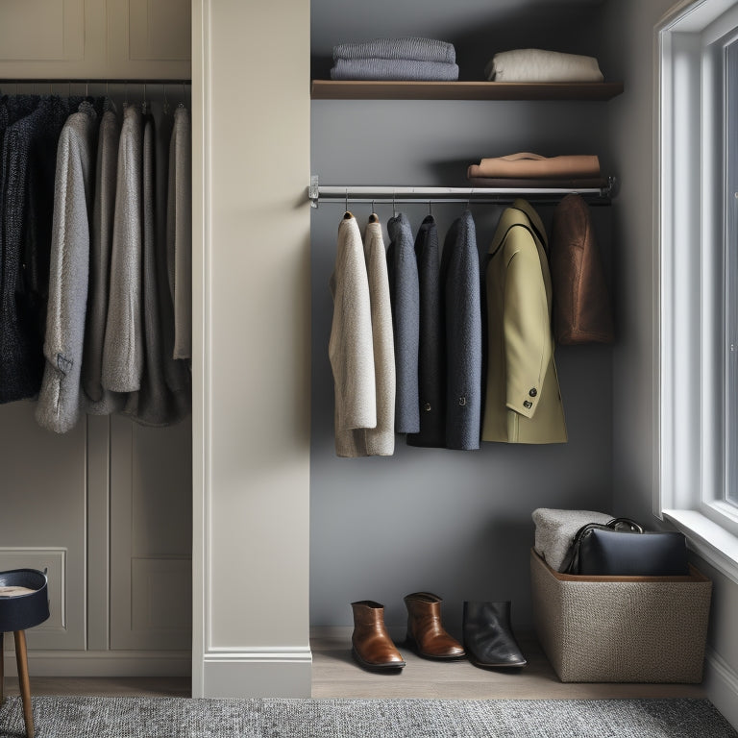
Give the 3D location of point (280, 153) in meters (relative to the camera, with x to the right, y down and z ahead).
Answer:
(-0.26, -0.63, 2.14)

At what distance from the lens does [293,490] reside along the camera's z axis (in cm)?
217

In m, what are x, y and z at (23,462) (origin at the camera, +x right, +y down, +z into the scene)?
(-1.11, 0.30, 2.37)

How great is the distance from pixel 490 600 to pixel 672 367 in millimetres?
1039

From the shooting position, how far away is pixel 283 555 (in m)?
2.16

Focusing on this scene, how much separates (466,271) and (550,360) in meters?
0.40

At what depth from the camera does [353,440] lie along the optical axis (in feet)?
7.29

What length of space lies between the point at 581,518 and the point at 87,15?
2194mm

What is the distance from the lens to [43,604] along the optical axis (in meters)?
1.95

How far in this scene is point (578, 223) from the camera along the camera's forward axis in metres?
2.38

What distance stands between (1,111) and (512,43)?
5.67 ft

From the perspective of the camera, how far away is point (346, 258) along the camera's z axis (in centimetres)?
216

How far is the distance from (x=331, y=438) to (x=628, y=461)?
102 cm

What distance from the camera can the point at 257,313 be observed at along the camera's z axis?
216 cm

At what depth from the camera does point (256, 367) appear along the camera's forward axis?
2.16 m

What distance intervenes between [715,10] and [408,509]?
1797mm

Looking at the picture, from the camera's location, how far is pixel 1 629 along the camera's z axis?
1862mm

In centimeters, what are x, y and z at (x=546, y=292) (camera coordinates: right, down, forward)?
(58, -25, 239)
